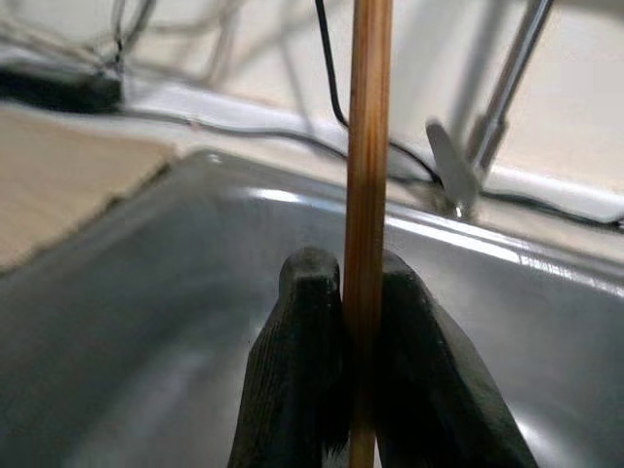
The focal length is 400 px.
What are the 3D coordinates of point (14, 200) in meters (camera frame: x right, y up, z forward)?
(-0.189, 0.021, 0.248)

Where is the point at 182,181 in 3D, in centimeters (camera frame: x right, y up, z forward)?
(-10.5, 4.1, 32.0)

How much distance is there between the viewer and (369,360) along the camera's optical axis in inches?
2.76

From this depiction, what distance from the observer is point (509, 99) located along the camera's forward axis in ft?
1.093

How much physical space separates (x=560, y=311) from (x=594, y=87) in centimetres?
18.4

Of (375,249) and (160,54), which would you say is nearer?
(375,249)

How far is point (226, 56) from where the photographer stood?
39.8 centimetres

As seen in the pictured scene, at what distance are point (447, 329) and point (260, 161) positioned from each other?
1.067ft

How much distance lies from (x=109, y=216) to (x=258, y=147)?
166 millimetres

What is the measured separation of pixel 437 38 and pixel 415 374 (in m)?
0.347

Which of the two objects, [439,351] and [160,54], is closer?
[439,351]

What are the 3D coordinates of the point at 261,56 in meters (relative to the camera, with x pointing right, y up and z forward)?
(-0.049, 0.176, 0.388)

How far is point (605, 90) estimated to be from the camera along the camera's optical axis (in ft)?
1.031

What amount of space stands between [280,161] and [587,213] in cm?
29.1

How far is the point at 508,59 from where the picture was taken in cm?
32.3

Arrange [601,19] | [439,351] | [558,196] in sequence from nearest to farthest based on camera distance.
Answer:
[439,351] → [601,19] → [558,196]

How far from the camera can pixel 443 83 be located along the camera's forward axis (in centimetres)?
35.0

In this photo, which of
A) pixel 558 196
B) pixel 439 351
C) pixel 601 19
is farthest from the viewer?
pixel 558 196

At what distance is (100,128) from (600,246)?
0.465m

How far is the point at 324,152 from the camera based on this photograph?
39.8cm

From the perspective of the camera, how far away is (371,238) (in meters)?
0.069

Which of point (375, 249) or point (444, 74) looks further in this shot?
point (444, 74)

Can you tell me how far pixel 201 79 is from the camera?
1.372 feet
